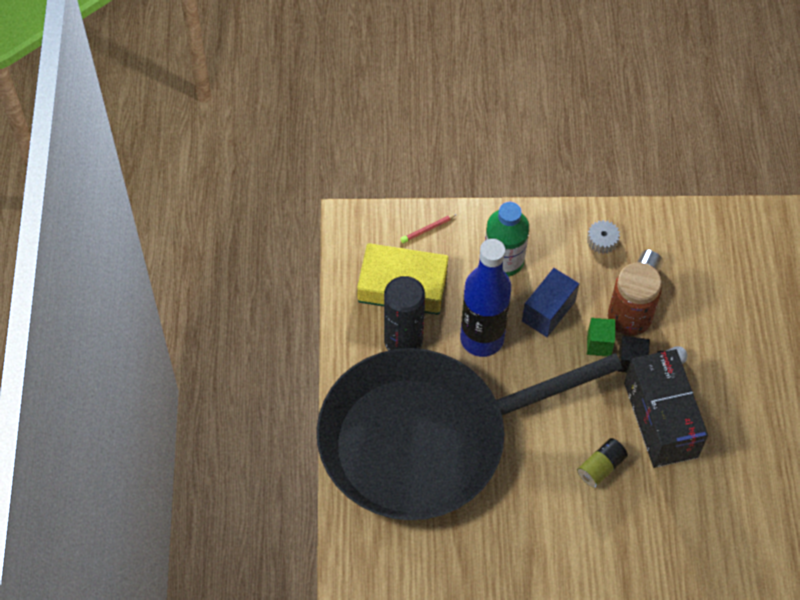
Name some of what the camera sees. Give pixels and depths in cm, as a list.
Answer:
- jar (635, 298): 204.1 cm
- pan (422, 430): 205.4 cm

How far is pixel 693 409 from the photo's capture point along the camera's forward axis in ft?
6.546

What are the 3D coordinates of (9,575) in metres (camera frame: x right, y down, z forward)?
(-0.370, 0.261, 1.491)

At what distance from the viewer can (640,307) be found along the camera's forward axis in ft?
6.744

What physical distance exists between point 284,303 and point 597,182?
2.125ft

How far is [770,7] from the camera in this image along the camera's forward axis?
10.596 ft

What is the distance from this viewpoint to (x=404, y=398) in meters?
2.076

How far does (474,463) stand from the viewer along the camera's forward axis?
2032mm

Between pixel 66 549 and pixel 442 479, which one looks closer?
pixel 66 549

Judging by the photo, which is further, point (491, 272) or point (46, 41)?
point (491, 272)

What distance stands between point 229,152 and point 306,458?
2.169ft

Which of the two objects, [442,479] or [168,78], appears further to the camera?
[168,78]

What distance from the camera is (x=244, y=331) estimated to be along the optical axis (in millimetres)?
2853

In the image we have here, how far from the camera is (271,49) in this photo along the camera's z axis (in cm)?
316.4

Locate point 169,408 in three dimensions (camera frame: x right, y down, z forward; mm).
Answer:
(-390, 184, 2667)

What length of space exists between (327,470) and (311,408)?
2.629ft

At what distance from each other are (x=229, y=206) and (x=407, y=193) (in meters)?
0.339

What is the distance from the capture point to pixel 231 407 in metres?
2.779
